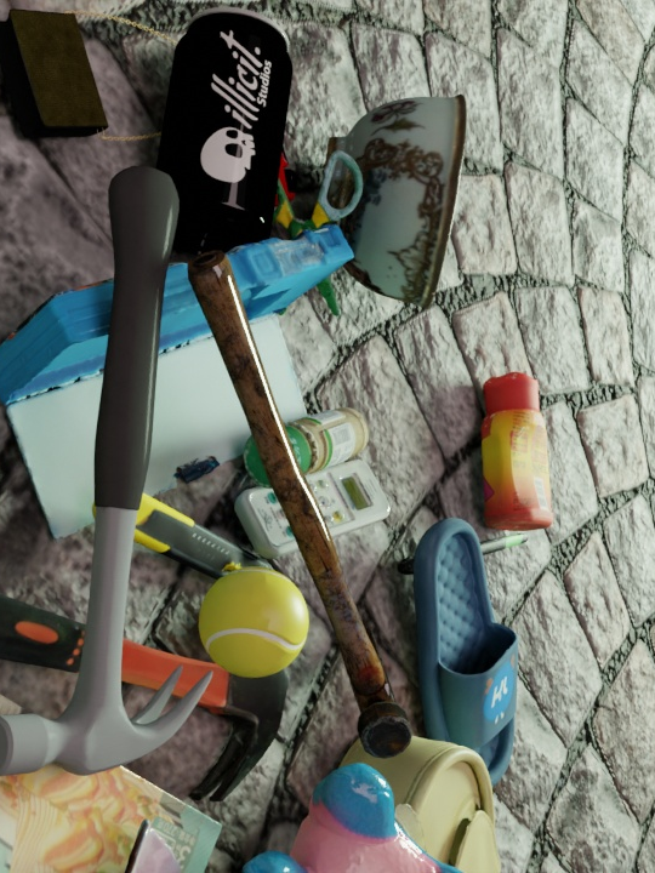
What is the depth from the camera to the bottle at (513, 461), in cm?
96.0
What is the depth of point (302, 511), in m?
0.667
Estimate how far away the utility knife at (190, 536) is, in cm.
69.9
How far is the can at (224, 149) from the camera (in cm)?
73.4
